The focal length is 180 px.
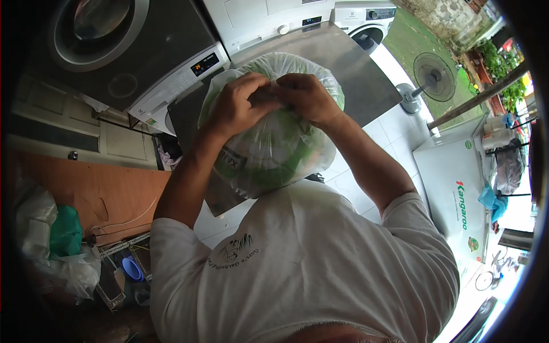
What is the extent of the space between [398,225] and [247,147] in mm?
309

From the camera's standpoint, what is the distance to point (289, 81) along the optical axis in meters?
0.292

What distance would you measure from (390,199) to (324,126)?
19.6 cm

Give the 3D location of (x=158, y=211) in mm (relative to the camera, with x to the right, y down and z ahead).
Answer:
(-238, 97, 288)

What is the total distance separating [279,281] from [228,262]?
0.079 m

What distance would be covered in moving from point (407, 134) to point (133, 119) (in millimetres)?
2448

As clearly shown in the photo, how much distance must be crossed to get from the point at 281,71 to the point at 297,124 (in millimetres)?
131

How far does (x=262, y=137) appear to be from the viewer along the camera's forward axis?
326mm

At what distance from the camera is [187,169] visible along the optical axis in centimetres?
29.7

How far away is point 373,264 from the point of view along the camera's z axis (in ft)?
0.502

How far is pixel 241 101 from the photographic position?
0.273m

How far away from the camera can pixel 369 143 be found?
279mm

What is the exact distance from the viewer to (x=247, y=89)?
0.884ft

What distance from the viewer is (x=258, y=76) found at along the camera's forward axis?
0.286m

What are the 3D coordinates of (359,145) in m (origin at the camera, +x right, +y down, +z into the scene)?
(0.144, -0.030, 0.277)

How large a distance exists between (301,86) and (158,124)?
92.3 cm

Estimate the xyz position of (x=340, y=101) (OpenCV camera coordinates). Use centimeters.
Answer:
(15.4, -14.6, 37.8)

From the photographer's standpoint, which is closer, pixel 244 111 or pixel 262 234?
pixel 262 234

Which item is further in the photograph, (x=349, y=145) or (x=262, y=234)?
(x=349, y=145)

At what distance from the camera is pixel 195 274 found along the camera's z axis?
19.8cm
